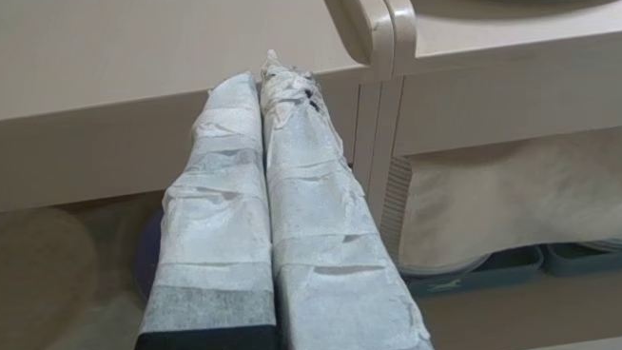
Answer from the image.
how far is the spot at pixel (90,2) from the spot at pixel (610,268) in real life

Approx. 71.5 cm.

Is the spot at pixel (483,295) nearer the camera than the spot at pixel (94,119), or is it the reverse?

The spot at pixel (94,119).

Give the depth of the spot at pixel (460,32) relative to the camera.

Approx. 40.6 cm.

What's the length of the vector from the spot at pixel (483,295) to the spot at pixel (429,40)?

Approx. 48.6 cm.

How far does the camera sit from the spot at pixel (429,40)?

Approx. 39.8 cm.

